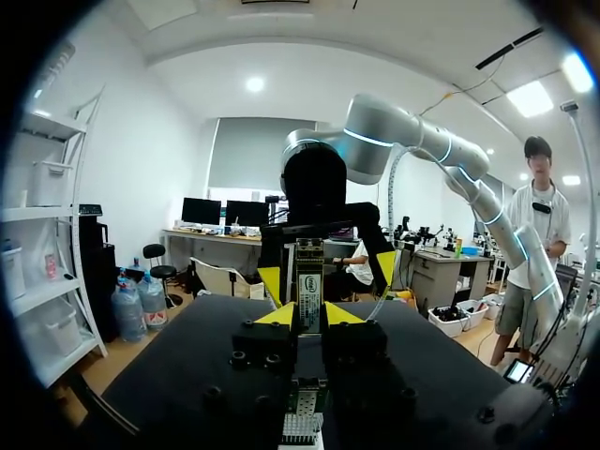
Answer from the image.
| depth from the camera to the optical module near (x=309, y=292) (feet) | 0.4 |
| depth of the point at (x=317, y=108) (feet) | 8.0 |
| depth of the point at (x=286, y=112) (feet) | 8.6 |
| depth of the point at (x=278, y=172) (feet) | 9.5 |
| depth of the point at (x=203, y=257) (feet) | 9.3 |
